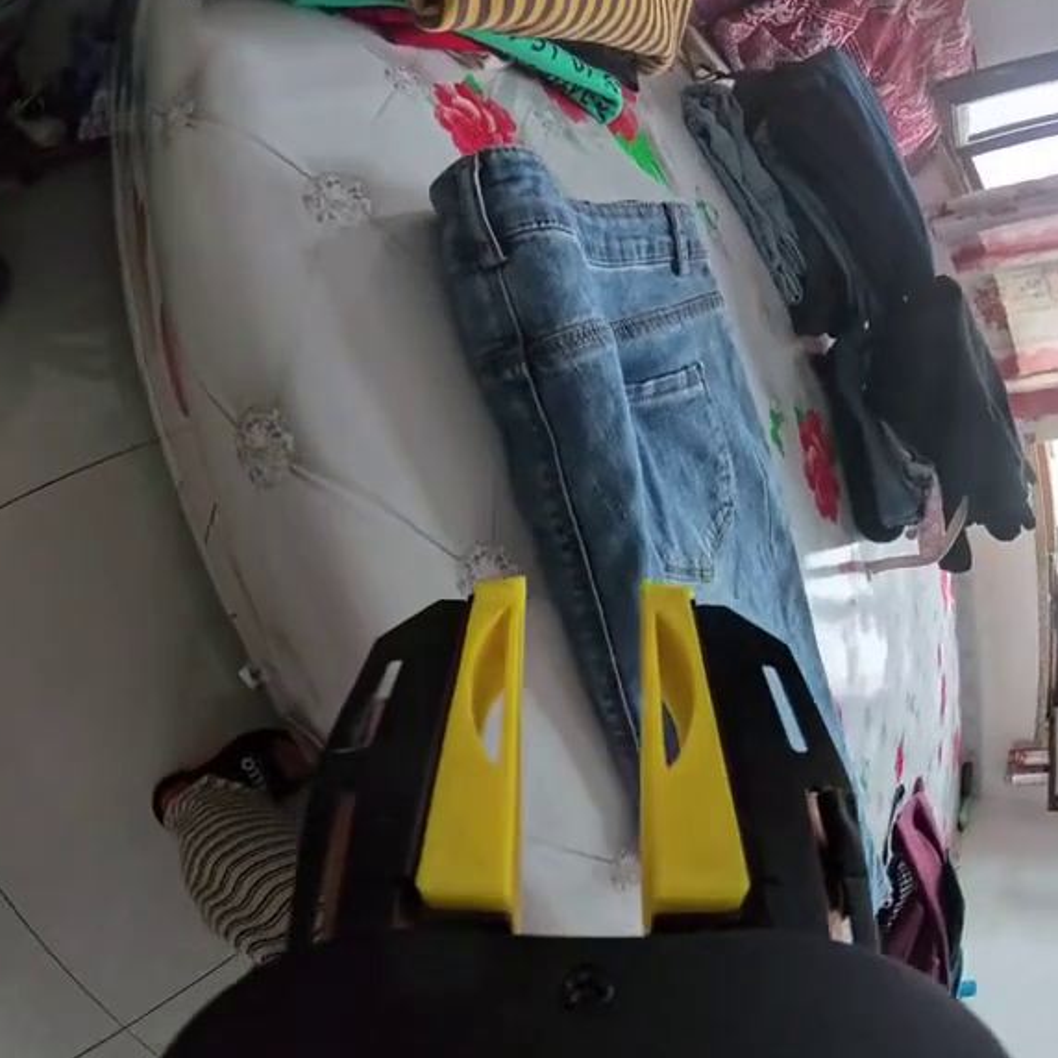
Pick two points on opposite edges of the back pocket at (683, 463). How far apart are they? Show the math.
True size ~ 15.5 cm
Edge pixels: (672, 373), (699, 582)
Size in pixels = sqrt((699 - 672)**2 + (582 - 373)**2) = 211 px
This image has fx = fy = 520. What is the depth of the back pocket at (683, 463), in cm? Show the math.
Distance = focal length * true size / size in pixels = 520 * 15.5 / 211 = 38.2 cm
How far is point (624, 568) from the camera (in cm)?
25.5
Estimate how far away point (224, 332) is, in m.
0.189
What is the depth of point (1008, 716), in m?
2.049
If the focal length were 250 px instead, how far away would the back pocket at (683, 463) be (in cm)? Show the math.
Distance = focal length * true size / size in pixels = 250 * 15.5 / 211 = 18.4 cm
